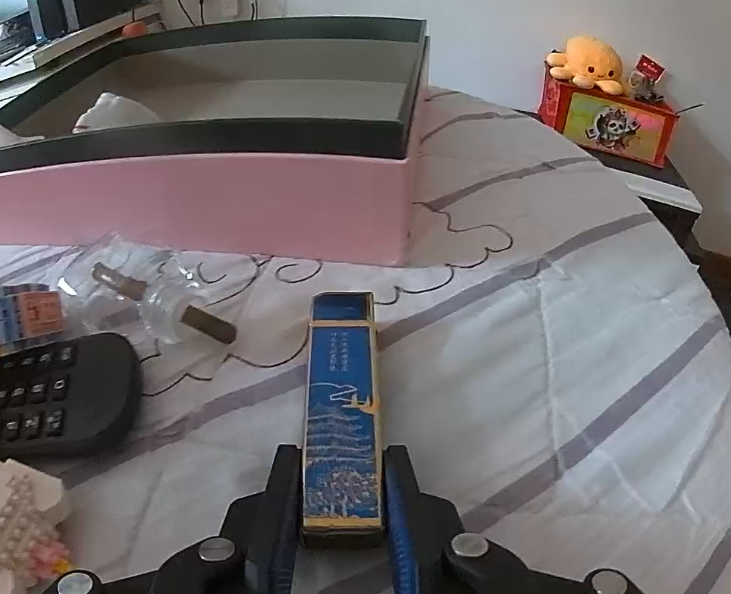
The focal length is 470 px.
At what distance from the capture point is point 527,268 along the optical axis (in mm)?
178

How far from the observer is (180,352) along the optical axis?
147 mm

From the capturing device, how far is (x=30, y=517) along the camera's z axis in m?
0.09

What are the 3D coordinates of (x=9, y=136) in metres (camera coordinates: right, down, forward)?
(-0.200, -0.099, 0.199)

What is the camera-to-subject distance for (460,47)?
42.98 inches

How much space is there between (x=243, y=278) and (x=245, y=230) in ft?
0.06

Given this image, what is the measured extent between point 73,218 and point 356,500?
7.13 inches

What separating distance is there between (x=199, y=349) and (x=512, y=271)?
0.391 feet

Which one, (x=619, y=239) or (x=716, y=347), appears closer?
(x=716, y=347)

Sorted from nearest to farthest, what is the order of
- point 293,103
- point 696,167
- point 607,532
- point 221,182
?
point 607,532 → point 221,182 → point 293,103 → point 696,167

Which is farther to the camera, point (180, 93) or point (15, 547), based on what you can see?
point (180, 93)

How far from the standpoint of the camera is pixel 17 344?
12.3 cm

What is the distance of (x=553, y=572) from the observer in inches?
3.70

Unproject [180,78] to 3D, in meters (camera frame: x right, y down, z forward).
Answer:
(-0.157, -0.195, 0.355)

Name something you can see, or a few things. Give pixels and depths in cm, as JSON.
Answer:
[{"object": "long blue box", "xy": [343, 415], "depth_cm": 11.4}, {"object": "quilted bed", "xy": [538, 355], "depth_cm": 14.5}]

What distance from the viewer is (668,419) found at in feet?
0.41

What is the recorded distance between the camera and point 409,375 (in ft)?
0.46

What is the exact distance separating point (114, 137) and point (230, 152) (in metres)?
0.05
